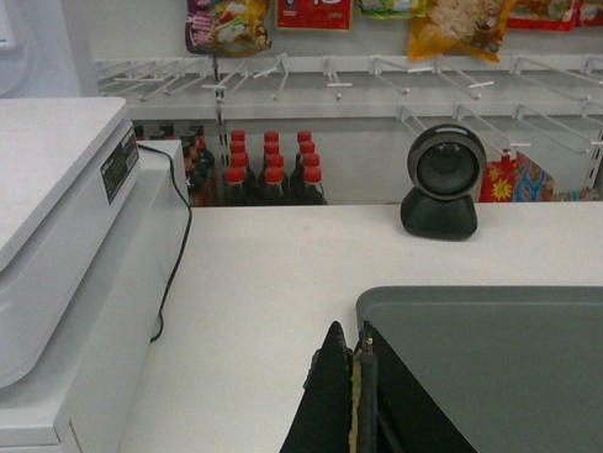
Based on this photo, what's the distance between pixel (x=259, y=293) and pixel (x=503, y=196) (inches)? A rough figure will do. Spell it out.
thirty inches

What distance separates pixel (x=221, y=26) from the camera (inches)? A rough figure will do. Spell it out.
thirty-six inches

Now find how far pixel (x=221, y=26) is from pixel (x=63, y=328). (Unit: inches) A rough figure will do. Spell it out.
twenty-nine inches

What's the camera depth reading for pixel (x=598, y=390) (inches)? A rough figure will do. Spell it out.
sixteen inches

